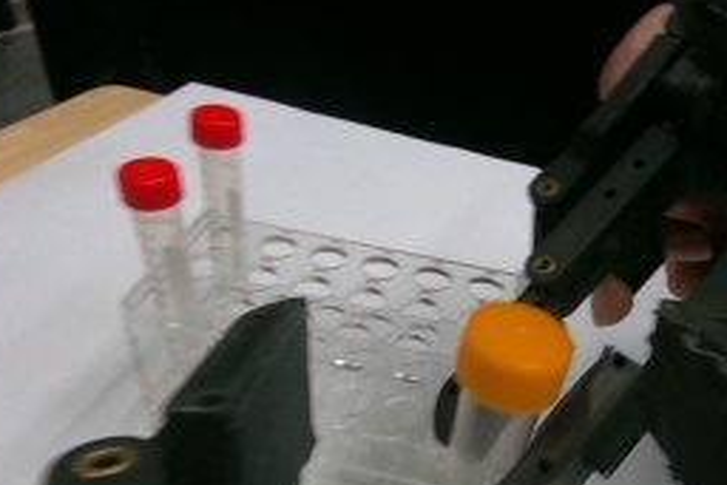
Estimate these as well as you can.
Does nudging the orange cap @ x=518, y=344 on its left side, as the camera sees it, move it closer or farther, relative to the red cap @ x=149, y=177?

farther

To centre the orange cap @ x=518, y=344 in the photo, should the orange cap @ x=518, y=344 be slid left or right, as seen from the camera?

left

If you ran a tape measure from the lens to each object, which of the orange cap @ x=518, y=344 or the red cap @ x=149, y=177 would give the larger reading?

the red cap

